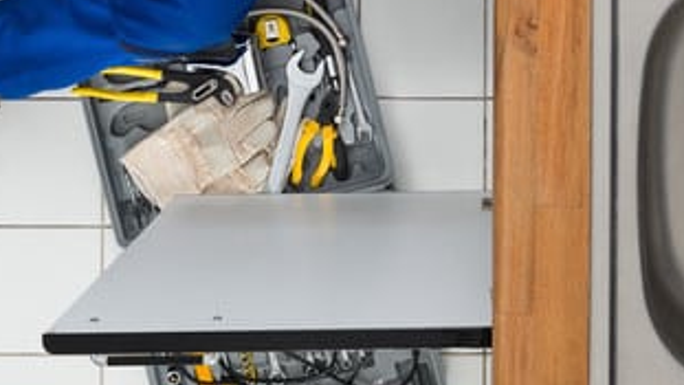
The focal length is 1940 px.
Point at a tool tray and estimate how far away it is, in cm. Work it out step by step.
Location: (256, 78)
Edge pixels: (102, 172), (361, 45)
Size in the image = sqrt((361 - 102)**2 + (172 - 45)**2) = 288 px
Physical size ~ 46.8 cm
Distance from the camera = focal length * physical size / size in the image = 1940 * 46.8 / 288 = 315.2 cm
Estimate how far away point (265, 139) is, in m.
3.083
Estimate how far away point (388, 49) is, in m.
3.168
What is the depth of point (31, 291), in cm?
319.3
